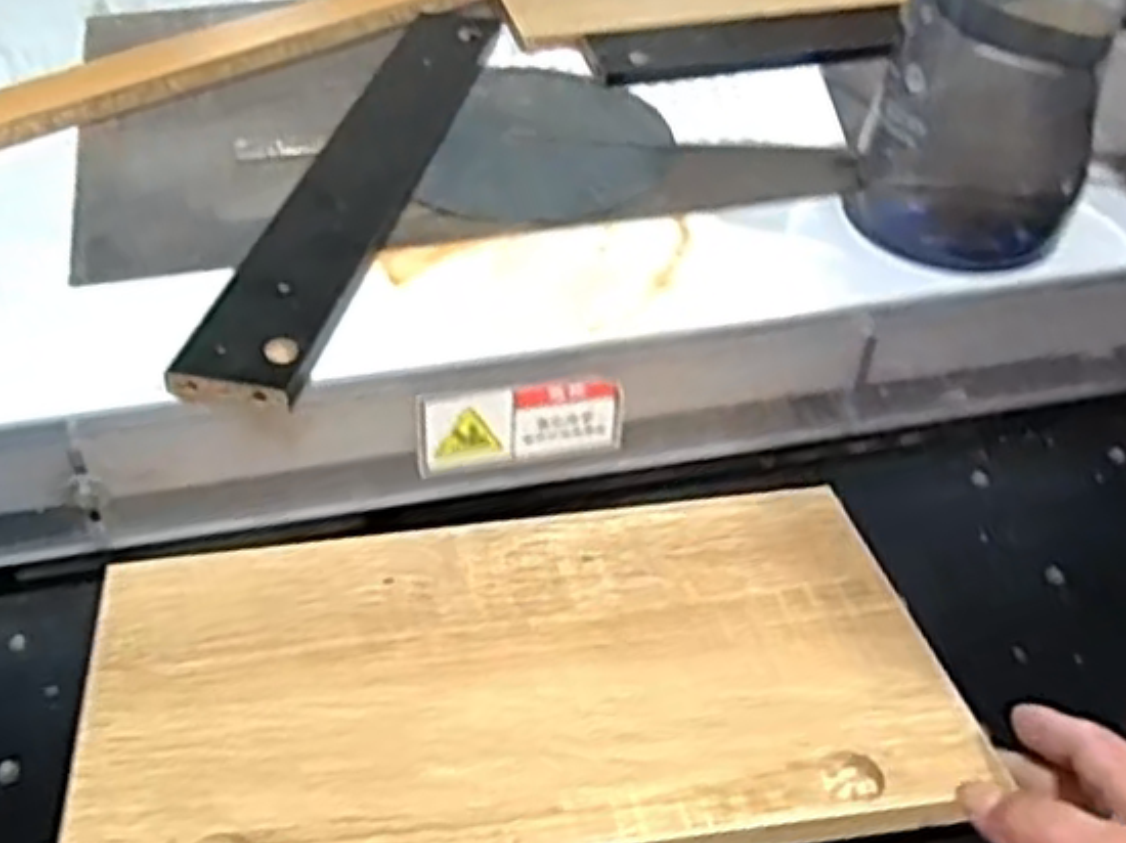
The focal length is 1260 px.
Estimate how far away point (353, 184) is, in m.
0.69
